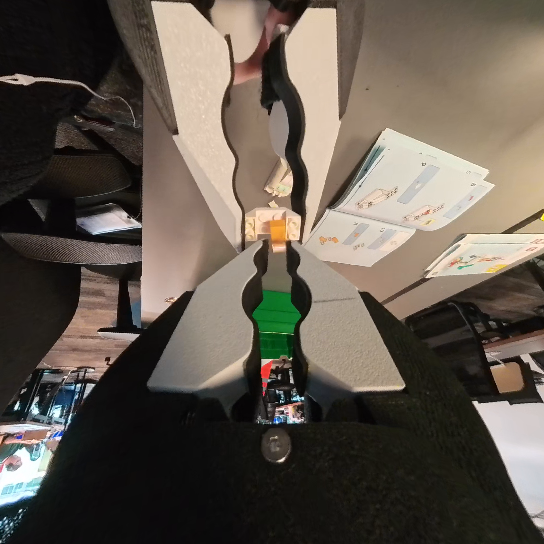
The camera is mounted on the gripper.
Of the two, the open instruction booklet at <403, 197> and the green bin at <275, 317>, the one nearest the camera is the open instruction booklet.
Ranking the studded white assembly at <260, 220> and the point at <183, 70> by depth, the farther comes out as the studded white assembly at <260, 220>.
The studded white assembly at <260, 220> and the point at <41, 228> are 549 mm apart.
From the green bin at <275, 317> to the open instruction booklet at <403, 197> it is 329 mm.
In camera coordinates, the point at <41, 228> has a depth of 491 mm.
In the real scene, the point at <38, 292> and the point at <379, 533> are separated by 950 mm, point to point.
